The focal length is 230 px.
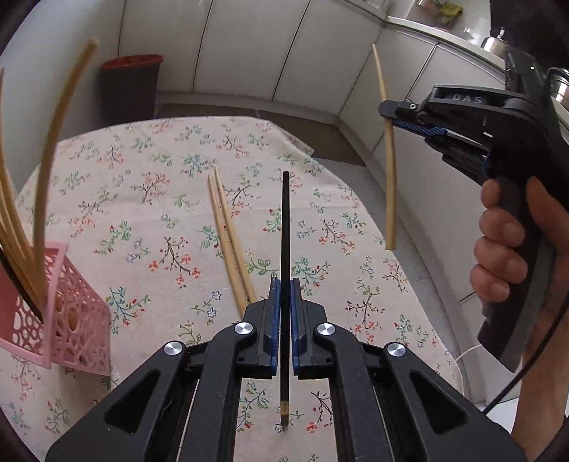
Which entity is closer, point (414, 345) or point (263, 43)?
point (414, 345)

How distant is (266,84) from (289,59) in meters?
0.174

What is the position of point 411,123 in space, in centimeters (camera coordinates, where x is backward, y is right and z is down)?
(-14.8, 10.4, -8.8)

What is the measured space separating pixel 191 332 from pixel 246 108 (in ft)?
3.691

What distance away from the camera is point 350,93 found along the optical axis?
40.93 inches

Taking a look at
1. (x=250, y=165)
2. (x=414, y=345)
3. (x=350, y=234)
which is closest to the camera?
(x=414, y=345)

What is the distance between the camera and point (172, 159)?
29.2cm

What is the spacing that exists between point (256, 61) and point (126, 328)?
1.091 metres

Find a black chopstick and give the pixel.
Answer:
(285, 247)

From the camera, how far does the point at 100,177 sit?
234 millimetres

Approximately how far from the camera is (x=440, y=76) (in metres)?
0.530

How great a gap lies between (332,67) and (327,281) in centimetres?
110.9

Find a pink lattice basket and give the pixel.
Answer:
(79, 327)

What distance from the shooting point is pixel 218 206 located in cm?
27.0

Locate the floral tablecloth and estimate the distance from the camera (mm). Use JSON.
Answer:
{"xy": [140, 210], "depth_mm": 232}

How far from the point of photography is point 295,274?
0.247m

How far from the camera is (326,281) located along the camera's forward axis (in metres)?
0.252

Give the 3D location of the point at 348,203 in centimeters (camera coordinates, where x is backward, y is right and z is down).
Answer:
(-35.8, 10.5, -4.5)

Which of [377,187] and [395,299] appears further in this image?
[377,187]

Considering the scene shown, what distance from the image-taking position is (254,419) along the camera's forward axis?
5.57 inches
